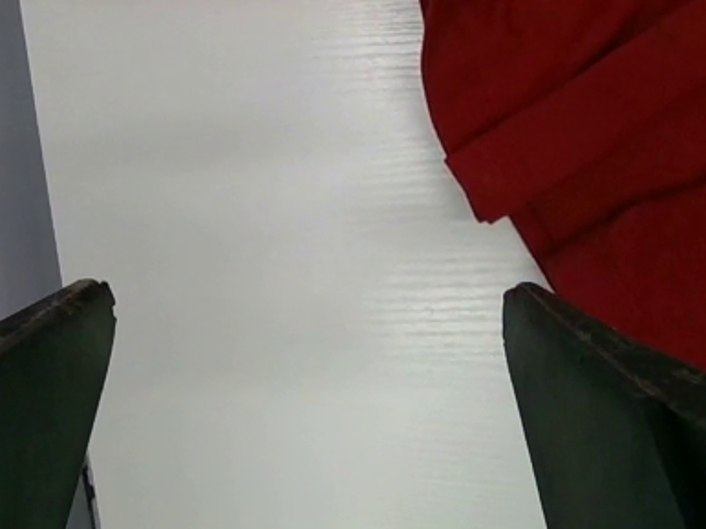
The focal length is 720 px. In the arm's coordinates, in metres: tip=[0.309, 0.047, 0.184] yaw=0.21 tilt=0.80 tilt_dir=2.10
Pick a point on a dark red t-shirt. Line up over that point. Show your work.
Dark red t-shirt: at (666, 63)
Spot straight below the gripper: (441, 193)
Gap right in the picture ≈ 0.086 m
Gap up in the picture ≈ 0.052 m
Picture right, in the arm's axes = (cos(yaw), sin(yaw)) = (cos(0.21), sin(0.21)) = (0.978, 0.208)
Picture up, in the arm's axes = (-sin(yaw), cos(yaw)) = (-0.208, 0.978)
Move = gap right · picture right + gap up · picture up = 0.086 · (0.978, 0.208) + 0.052 · (-0.208, 0.978) = (0.073, 0.069) m
New position = tip + move = (0.309, 0.047) + (0.073, 0.069) = (0.382, 0.116) m
Distance to move = √(0.073² + 0.069²) = 0.100 m
Lined up before moving (within 0.02 m)? 0.100 ≥ 0.02, so no
